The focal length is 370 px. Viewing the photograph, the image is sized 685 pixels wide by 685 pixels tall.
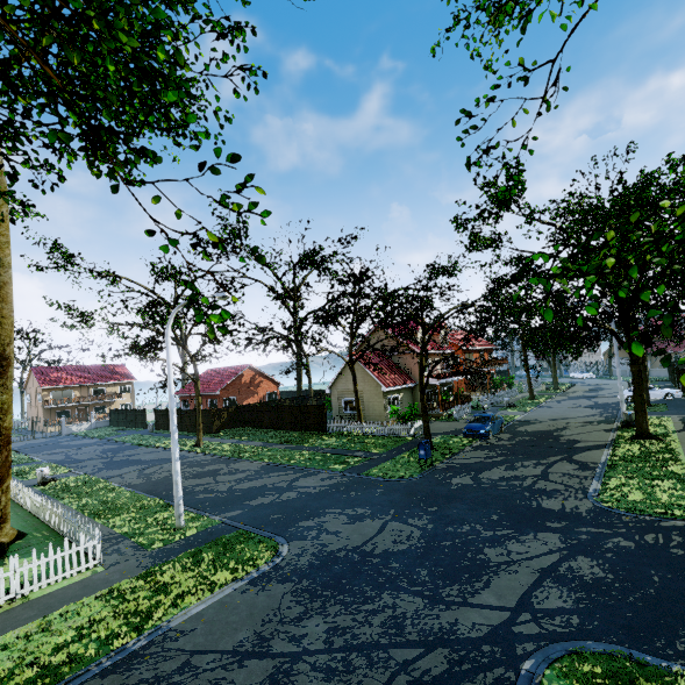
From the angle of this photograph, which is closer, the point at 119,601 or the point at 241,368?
the point at 119,601

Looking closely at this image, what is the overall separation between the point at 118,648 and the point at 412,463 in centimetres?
1476

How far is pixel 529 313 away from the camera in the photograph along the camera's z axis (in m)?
27.8

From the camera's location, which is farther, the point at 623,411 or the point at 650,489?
the point at 623,411

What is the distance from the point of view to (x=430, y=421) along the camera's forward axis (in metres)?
32.4

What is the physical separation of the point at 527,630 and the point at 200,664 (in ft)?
21.0

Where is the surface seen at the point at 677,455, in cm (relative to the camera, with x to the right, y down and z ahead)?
(1559, 530, 1733)

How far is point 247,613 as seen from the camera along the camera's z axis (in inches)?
331

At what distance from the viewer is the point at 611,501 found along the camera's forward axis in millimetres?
12879

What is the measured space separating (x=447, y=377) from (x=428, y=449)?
17.8 metres

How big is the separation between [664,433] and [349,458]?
60.7 ft

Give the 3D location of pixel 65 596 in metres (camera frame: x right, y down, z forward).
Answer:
(-7.35, 6.75, 9.62)

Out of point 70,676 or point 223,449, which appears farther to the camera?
point 223,449

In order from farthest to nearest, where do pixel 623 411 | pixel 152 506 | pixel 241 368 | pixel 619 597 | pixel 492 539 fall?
pixel 241 368 > pixel 623 411 > pixel 152 506 > pixel 492 539 > pixel 619 597

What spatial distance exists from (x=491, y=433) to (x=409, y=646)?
19.4m

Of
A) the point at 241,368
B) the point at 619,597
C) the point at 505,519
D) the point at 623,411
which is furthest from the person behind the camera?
the point at 241,368

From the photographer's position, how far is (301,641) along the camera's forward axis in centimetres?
738

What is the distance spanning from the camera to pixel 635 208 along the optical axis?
35.2ft

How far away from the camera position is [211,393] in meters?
46.6

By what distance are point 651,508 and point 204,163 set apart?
16.0 m

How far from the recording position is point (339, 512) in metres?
14.0

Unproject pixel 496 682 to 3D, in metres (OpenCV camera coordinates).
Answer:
(2.56, 5.70, 6.09)

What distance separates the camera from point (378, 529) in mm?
12240
